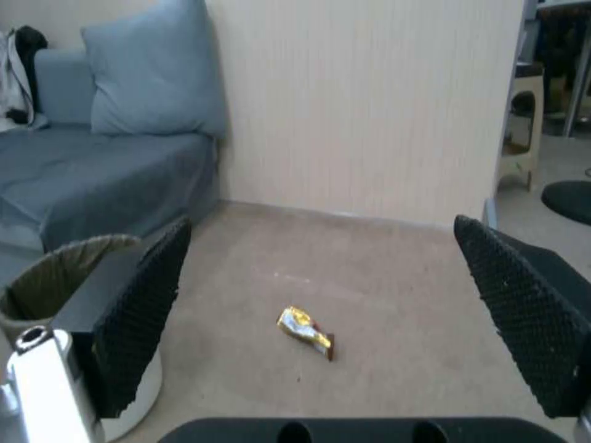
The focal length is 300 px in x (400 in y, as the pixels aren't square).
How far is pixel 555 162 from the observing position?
1985mm

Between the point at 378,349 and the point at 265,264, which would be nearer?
the point at 378,349

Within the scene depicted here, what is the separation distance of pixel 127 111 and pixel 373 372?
1294mm

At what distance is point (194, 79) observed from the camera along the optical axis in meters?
1.298

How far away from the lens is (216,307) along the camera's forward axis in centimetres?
93.5

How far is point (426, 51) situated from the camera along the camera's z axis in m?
1.115

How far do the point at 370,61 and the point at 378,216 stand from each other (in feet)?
1.633

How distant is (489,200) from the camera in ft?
3.903

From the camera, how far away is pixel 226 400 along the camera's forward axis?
0.682m

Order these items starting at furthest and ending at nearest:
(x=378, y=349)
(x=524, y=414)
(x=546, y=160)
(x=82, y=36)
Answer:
(x=546, y=160) → (x=82, y=36) → (x=378, y=349) → (x=524, y=414)

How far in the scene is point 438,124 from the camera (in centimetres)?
118.0

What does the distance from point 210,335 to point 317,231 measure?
23.57 inches

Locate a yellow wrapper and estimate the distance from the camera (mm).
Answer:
[305, 332], 803 mm

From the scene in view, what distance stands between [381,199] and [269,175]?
21.08 inches

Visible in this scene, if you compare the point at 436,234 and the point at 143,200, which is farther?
the point at 436,234

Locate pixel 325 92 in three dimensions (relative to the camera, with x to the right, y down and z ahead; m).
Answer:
(0.119, -0.408, 1.269)

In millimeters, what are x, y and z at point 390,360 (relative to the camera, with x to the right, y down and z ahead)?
(236, 264, 759)

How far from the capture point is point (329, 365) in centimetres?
75.4
